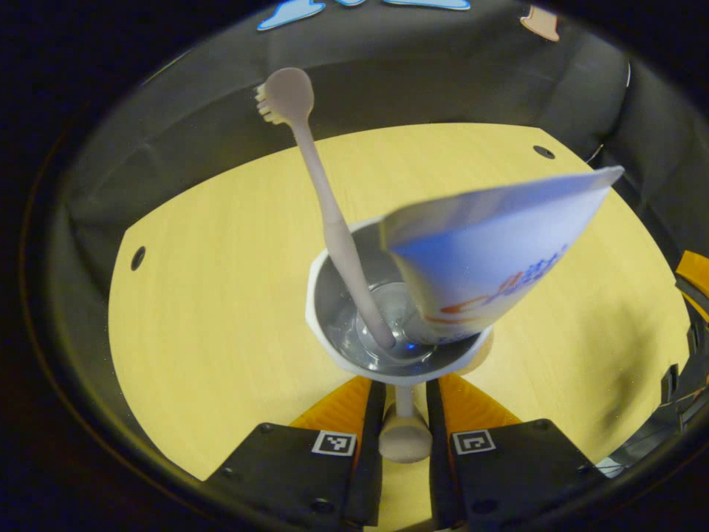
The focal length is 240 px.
- What's the 3D distance the white cup near 312,309 to the yellow wooden desktop near 220,296 in centimeters? Round it. Spell it out.
- Twenty-six centimetres.
- What's the front-to-back distance from the white cup near 312,309 to point 247,278, relative to the camera in centimeters? Round it. Spell it out.
- Nineteen centimetres.
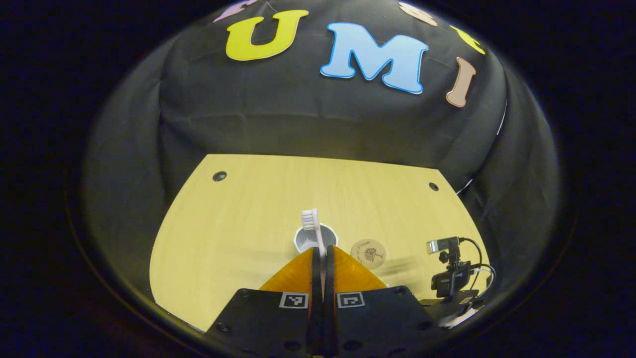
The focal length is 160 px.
- What's the 3D distance the wooden desktop near 229,239 to the white cup near 311,238 in centimeters? Round it. Spell it out.
- Twenty-five centimetres.
